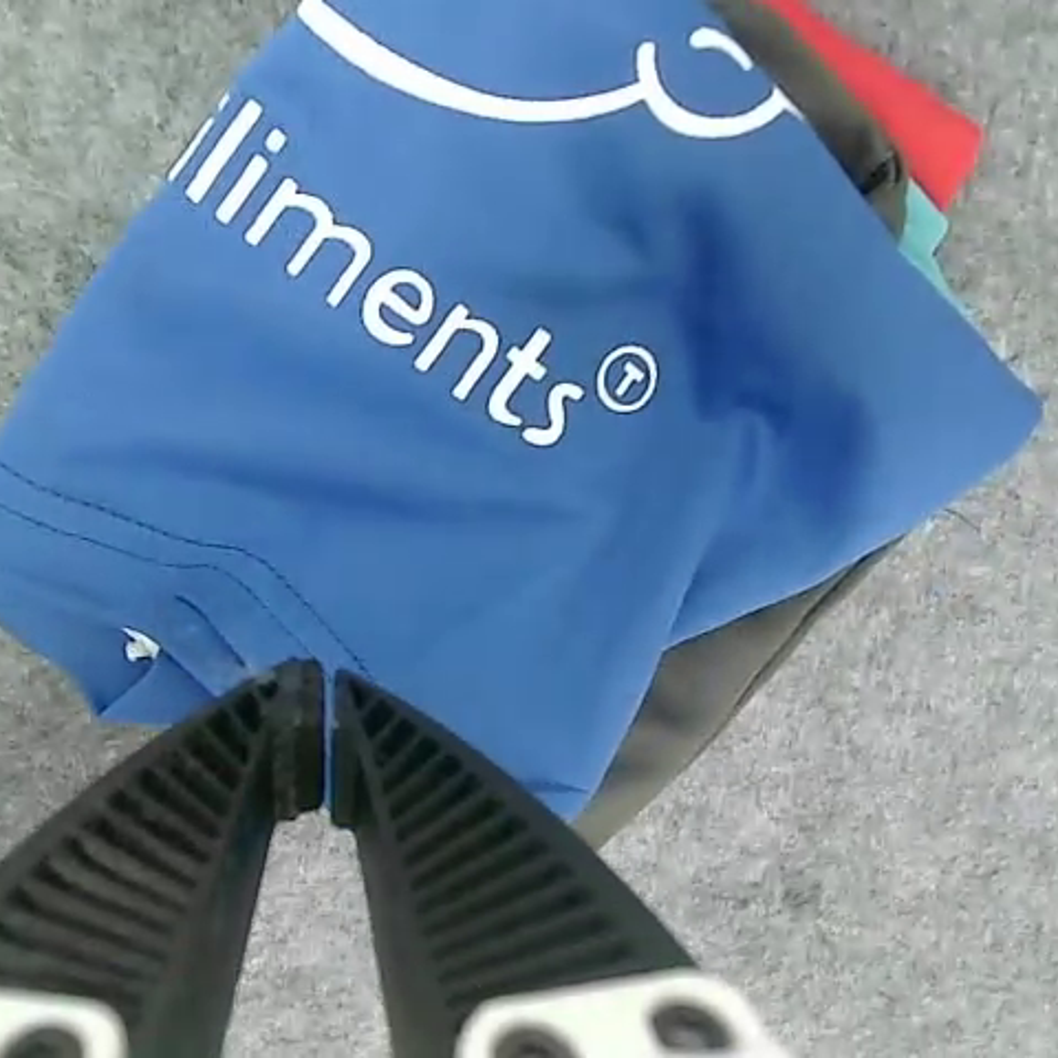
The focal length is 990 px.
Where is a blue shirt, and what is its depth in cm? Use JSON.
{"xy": [503, 358], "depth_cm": 18.3}
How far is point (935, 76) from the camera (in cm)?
24.9
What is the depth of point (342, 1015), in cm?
29.8
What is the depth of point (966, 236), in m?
0.262
